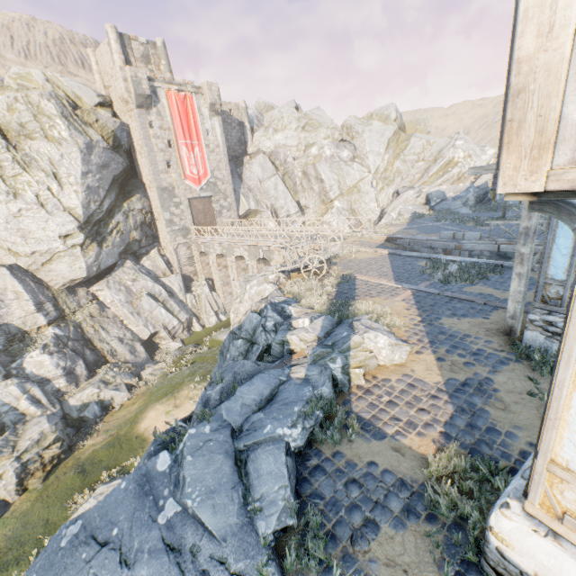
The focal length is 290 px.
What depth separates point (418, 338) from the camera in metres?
7.67

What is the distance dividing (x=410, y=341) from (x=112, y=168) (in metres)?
28.0

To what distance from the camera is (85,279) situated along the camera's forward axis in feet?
76.3

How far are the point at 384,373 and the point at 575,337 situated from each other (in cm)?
465

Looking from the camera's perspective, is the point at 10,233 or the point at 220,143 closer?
the point at 10,233

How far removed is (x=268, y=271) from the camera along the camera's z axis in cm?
1351

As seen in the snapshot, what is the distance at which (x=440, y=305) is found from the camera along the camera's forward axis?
30.6ft

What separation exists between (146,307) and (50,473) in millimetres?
13006

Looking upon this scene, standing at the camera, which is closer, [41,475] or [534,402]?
[534,402]

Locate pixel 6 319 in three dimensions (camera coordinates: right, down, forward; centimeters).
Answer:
(-1915, 218, 1961)

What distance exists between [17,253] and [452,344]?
28186mm

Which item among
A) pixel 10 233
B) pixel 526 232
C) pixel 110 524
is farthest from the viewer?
pixel 10 233

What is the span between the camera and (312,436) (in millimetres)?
5125

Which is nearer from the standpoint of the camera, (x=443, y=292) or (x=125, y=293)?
(x=443, y=292)

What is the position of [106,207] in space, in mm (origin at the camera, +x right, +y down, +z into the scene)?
(-15299, -6796, 24297)

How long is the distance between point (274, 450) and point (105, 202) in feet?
87.2

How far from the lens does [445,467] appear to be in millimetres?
4320

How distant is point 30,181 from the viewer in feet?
69.2

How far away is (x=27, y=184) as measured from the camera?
21.0 metres

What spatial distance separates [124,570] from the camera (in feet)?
10.9

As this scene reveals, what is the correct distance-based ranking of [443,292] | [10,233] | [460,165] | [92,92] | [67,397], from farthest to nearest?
[460,165] → [92,92] → [10,233] → [67,397] → [443,292]

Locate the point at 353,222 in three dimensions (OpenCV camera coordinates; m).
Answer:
(8.11, -8.11, 35.81)

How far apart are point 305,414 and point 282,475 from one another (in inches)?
45.5
